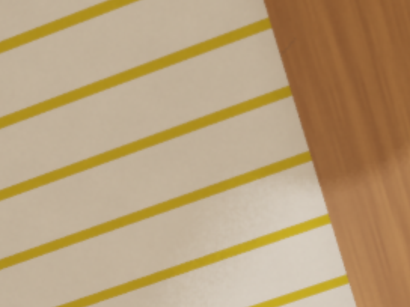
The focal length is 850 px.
**Is the point at 129,78 out past 0.4 m from the camera? Return a boolean.**
false

**Estimate the distance that separates the point at 259,259 and the point at 179,48. Round it.**
0.06 m

**Tell me if the point at 179,48 is beyond 0.37 m from the camera. Return a boolean.**
false

**Looking at this photo, what's the depth of the point at 259,259? Round it.**
0.22 m

**I need the actual distance from the point at 129,78 to the point at 87,194, not the on-screen one. Round it.**
0.03 m

